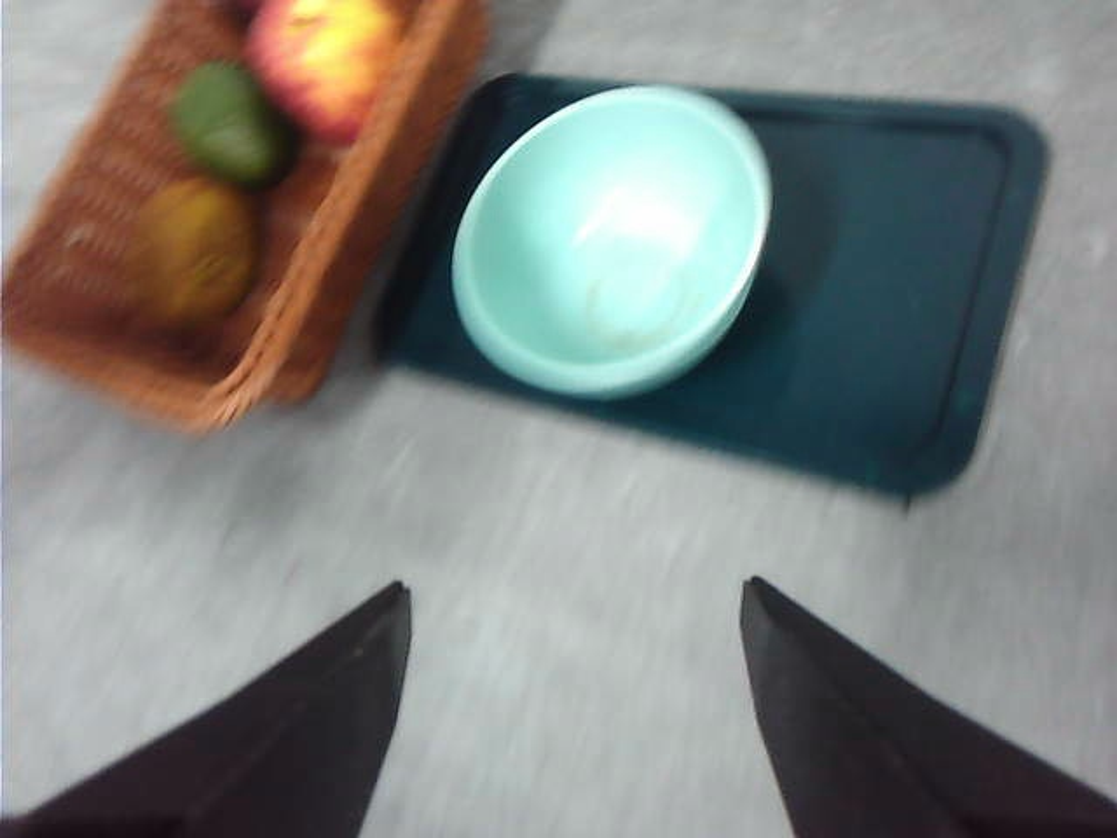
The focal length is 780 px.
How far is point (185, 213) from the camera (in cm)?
38.0
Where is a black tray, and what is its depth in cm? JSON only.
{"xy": [850, 374], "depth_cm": 30.3}
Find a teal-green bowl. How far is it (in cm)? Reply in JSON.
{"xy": [611, 234], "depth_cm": 35.1}
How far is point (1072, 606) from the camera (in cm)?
25.9
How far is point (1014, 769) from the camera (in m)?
0.072
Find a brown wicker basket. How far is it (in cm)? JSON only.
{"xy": [332, 213], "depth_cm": 33.9}
